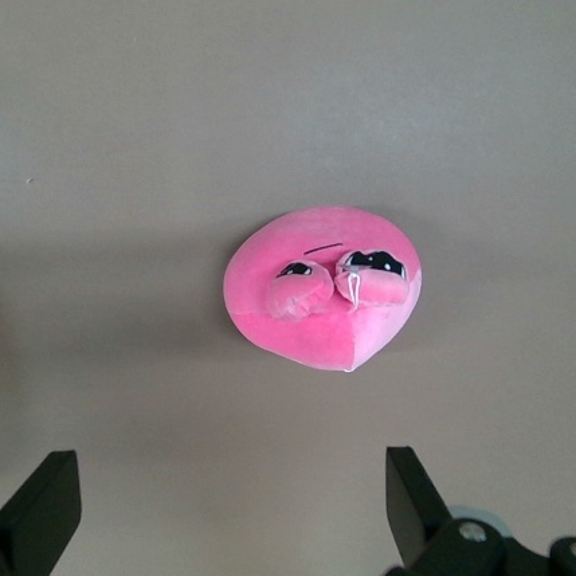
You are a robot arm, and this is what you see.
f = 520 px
Sharing only one half of the picture, right or left, which half would mostly show the bulging black eye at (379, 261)?
1: right
2: left
1: right
If the bulging black eye were moved to the opposite side of the gripper, would it then be to the left of the gripper from the camera's view?
1: no
2: yes
2: yes
Would pushing the plush toward the gripper mean moving it leftward in the camera's view?
1: yes
2: no
1: yes
